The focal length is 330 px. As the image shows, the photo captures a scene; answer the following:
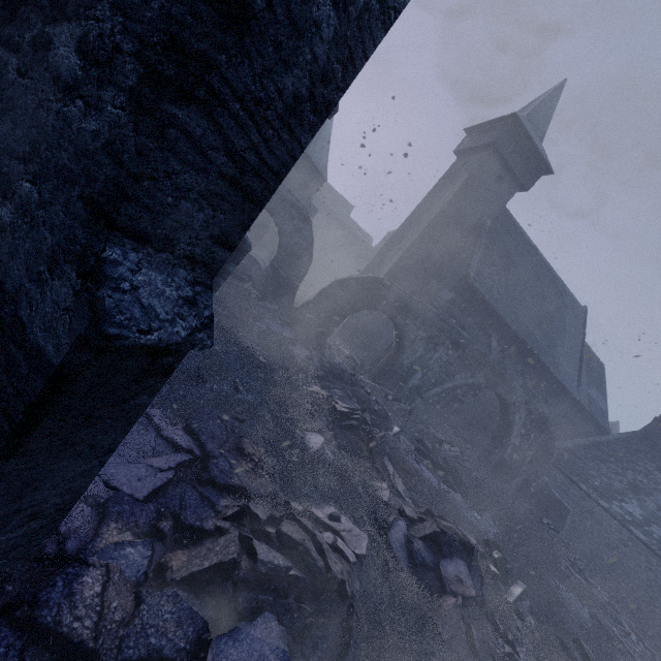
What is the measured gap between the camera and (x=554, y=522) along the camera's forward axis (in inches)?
664

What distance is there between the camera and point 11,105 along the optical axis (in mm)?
1439

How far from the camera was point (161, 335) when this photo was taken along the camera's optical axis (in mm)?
1426

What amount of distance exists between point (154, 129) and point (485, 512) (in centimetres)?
1293

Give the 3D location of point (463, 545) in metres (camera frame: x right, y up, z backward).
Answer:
(2.42, -3.93, -6.03)

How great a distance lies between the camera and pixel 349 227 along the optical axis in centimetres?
4406

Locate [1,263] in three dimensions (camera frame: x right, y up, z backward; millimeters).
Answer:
(-1365, 276, -1371)

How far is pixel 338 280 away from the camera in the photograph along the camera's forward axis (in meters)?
12.9

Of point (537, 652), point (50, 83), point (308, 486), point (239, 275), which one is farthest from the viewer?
point (239, 275)

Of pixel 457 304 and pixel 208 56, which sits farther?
pixel 457 304

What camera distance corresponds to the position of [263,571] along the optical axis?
258cm

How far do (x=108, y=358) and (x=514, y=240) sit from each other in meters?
24.6

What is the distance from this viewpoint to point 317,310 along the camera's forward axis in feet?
42.5

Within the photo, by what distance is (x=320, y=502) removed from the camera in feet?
15.7

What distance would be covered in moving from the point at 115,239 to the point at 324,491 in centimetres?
464

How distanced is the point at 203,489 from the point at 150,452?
0.70m

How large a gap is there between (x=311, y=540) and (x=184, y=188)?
337 cm

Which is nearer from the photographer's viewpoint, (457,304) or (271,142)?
(271,142)

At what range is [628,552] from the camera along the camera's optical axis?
16.1 meters

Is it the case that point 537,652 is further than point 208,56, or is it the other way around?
point 537,652

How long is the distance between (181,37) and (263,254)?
23.7 metres

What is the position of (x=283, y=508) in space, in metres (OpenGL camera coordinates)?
(-0.52, -1.97, -3.66)

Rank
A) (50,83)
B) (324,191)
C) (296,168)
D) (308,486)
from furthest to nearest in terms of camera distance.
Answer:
(324,191), (296,168), (308,486), (50,83)
